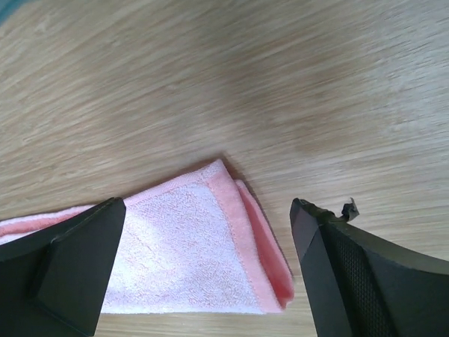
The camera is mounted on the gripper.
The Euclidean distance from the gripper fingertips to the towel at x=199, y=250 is 10 cm.
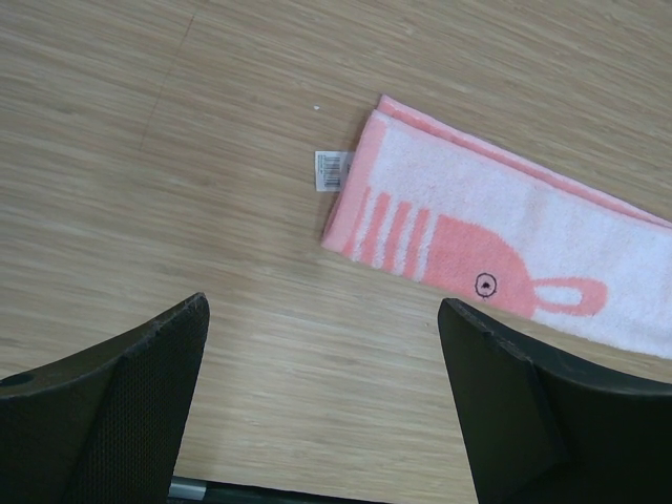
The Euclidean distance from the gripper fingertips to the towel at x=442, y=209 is 21 cm.
